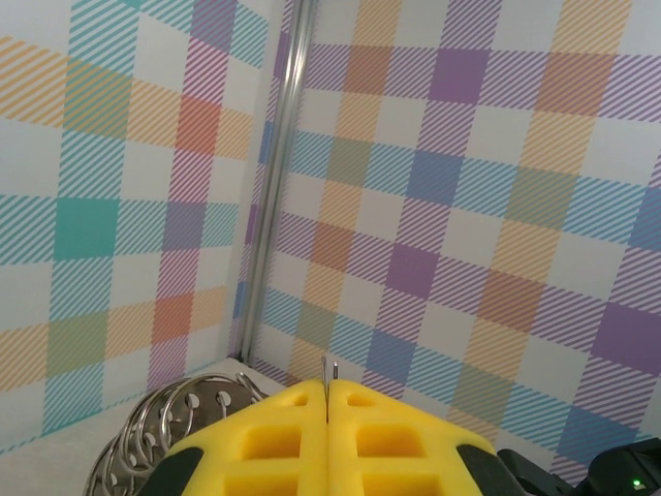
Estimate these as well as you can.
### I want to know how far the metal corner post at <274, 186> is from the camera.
0.87 meters

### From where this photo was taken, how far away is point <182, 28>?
0.62 meters

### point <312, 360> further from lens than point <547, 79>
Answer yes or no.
yes

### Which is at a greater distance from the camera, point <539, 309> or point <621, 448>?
point <539, 309>

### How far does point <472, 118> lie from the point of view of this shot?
0.69 meters

